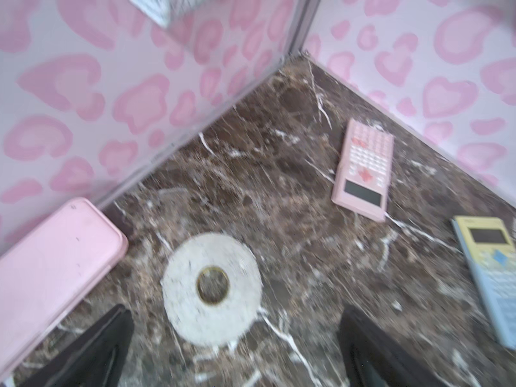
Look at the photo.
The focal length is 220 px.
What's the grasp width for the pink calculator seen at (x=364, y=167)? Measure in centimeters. ~8.6 centimeters
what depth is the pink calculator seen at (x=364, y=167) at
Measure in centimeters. ~35.1 centimeters
